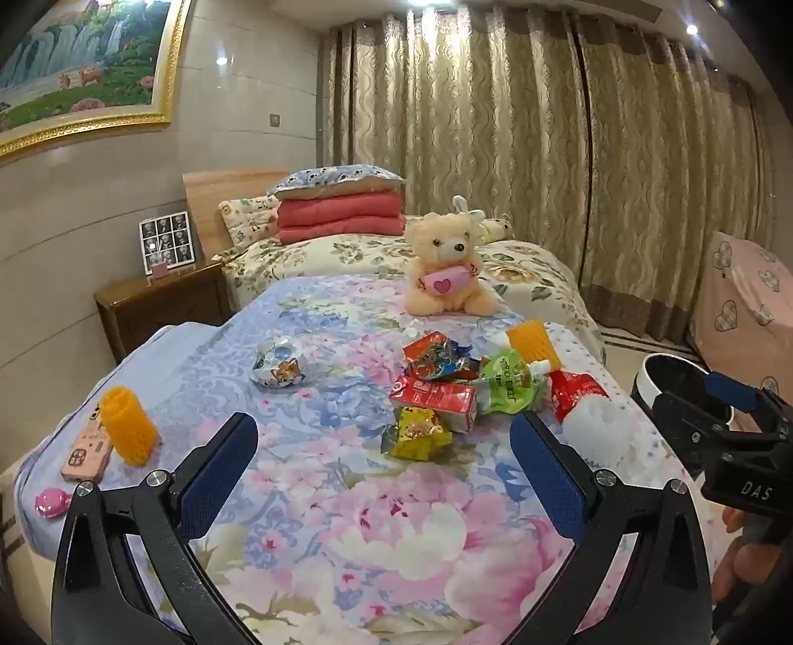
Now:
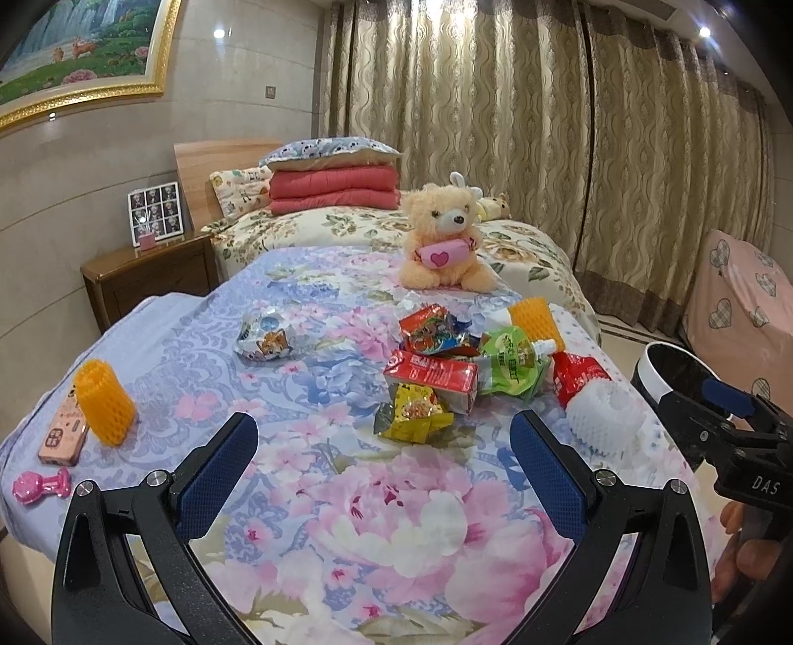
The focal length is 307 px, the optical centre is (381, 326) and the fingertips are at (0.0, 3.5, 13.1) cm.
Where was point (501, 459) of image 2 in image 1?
[499, 473]
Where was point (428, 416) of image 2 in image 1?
[430, 435]
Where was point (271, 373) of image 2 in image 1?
[285, 399]
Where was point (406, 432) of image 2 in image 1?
[410, 450]
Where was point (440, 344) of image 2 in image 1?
[441, 369]
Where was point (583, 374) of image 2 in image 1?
[578, 391]
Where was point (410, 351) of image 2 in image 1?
[413, 376]
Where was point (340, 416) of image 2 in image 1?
[350, 437]
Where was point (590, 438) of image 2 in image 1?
[585, 452]
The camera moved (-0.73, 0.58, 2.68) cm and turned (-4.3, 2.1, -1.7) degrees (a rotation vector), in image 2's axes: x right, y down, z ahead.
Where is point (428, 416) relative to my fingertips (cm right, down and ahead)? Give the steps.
Same point in image 1: (430, 435)
Lens distortion: small
Corrected for the turn = (430, 435) rotated by (4.3, -2.1, 1.7) degrees = (415, 410)
Parallax in x = 415 - 428 = -13 px
Pixels from centre = 415 - 381 = 34 px
Depth = (focal length * move right - pixels from centre * move ahead) / parallax = (307 * (-0.73) - 34 * 2.68) / (-13) = (-224.11 - 91.12) / (-13) = -315.23 / (-13) = 24.2 cm
Right of the camera ≈ 3.9 cm
Down from the camera ≈ 7.4 cm
Offset = (right, down, depth) - fingertips = (3.9, 7.4, 24.2) - (0.0, 3.5, 13.1) = (3.9, 3.9, 11.1) cm
Would the fingertips close on that exact spot? no
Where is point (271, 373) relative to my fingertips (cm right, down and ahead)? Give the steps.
Same point in image 1: (285, 399)
Lens distortion: small
Corrected for the turn = (285, 399) rotated by (4.3, -2.1, 1.7) degrees = (272, 373)
Parallax in x = 272 - 271 = 1 px, too small to triangulate
Depth by eye ≈ 33.7 cm
Right of the camera ≈ -12.8 cm
Down from the camera ≈ 5.5 cm
Offset = (right, down, depth) - fingertips = (-12.8, 5.5, 33.7) - (0.0, 3.5, 13.1) = (-12.8, 2.0, 20.6) cm
Would the fingertips close on that exact spot? no
